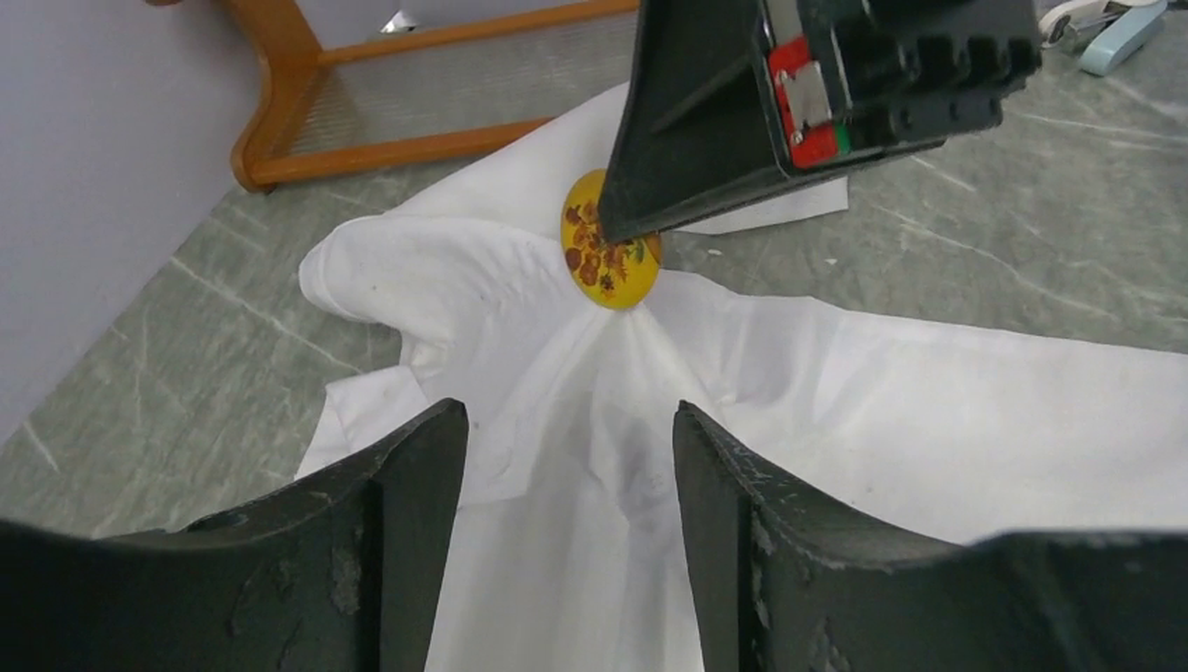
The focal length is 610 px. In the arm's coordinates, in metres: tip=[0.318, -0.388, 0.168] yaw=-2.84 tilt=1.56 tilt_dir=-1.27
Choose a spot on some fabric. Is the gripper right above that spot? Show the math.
Fabric: at (979, 433)
Going straight down, the gripper lands at: (646, 565)
Gap right in the image ≈ 0.149 m
Gap up in the image ≈ 0.056 m
Image right, in the arm's axes = (cos(yaw), sin(yaw)) = (cos(-2.84), sin(-2.84)) = (-0.955, -0.297)
Image up, in the arm's axes = (-sin(yaw), cos(yaw)) = (0.297, -0.955)
Move = gap right × image right + gap up × image up = 0.149 × (-0.955, -0.297) + 0.056 × (0.297, -0.955) = (-0.126, -0.098) m
Goal = tip + move = (0.318, -0.388) + (-0.126, -0.098) = (0.192, -0.486) m
Length of the move = √((-0.126)² + (-0.098)²) = 0.160 m
Lined up (within 0.02 m)? 0.160 ≥ 0.02, so no
